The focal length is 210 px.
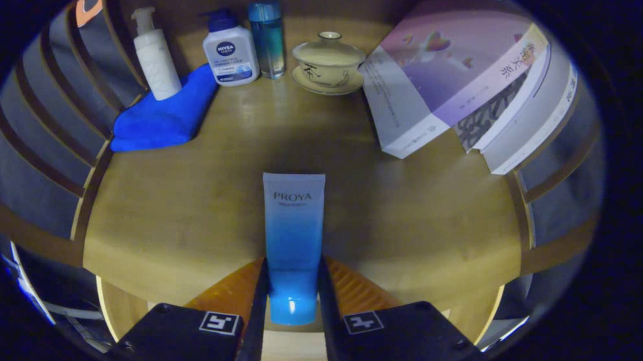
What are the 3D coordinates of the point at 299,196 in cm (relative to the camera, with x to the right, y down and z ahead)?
(-1.2, 1.0, 11.9)

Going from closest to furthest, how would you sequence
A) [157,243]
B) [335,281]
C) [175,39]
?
[335,281]
[157,243]
[175,39]

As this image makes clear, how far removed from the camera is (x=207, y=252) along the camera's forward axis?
141 mm

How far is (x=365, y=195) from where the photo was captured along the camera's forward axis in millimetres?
175

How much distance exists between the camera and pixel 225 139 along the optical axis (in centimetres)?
19.7

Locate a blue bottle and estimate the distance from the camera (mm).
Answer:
(268, 38), 185 mm

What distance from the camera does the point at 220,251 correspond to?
0.143 metres

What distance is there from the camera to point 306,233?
11.8 cm

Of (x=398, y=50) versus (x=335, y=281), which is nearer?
(x=335, y=281)

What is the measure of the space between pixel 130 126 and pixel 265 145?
18.0cm

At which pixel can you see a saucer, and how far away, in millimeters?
(329, 89), 220 millimeters

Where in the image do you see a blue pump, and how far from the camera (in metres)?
(229, 51), 0.177 metres

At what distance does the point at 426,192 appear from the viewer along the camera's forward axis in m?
0.180

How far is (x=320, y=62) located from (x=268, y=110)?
0.284 feet

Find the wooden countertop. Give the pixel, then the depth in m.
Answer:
[186,201], 0.160 m

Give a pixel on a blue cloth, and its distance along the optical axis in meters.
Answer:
[167,116], 0.179 meters

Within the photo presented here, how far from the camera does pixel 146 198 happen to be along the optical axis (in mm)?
155

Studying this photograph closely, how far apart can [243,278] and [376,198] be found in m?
0.125

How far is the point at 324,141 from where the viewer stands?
20.1 cm

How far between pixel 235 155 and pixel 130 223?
0.143 metres

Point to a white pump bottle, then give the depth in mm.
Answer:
(155, 58), 151 mm

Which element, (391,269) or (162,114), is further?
(162,114)

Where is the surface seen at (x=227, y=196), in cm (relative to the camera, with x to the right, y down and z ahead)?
(-8.0, 1.6, 16.6)
